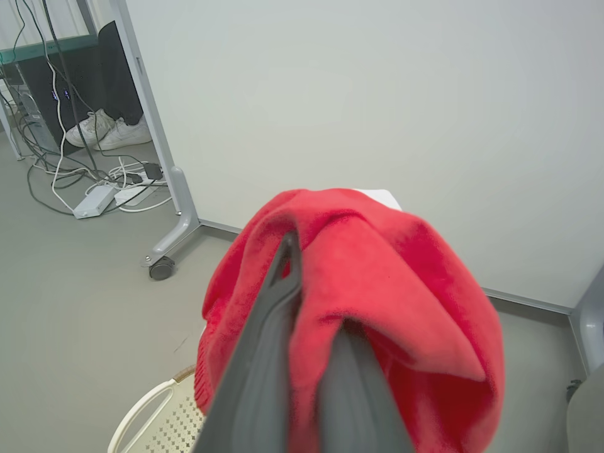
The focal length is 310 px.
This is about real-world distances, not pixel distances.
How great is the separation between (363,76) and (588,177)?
375 mm

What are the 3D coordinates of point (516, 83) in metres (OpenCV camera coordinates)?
(0.297, -0.198, 0.411)

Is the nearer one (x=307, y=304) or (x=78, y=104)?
(x=307, y=304)

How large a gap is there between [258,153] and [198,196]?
0.860 feet

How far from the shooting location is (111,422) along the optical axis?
533 mm

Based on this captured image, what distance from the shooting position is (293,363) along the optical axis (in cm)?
6.4

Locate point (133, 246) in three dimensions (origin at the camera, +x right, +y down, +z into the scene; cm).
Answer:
(-51.3, 6.2, 93.1)

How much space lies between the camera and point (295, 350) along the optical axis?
0.213 feet

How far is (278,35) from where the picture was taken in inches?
19.95

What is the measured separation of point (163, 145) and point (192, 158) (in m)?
0.084

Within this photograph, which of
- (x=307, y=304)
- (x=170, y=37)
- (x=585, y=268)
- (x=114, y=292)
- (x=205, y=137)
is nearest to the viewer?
(x=307, y=304)

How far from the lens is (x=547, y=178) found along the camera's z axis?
46.2 centimetres

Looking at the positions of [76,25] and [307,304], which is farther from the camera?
[76,25]

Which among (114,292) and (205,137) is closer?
(205,137)

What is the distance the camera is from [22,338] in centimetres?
68.6

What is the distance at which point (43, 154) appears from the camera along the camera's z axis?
151.9cm

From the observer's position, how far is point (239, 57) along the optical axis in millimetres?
557

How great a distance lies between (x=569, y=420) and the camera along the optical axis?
37.9cm

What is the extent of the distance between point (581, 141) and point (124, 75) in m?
1.728

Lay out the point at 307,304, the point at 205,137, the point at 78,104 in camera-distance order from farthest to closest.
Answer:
the point at 78,104 > the point at 205,137 > the point at 307,304

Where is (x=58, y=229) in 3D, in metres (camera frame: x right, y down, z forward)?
(-0.825, 0.012, 1.028)

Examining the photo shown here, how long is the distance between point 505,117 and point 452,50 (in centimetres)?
12.6

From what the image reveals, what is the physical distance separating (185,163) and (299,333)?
0.793 meters
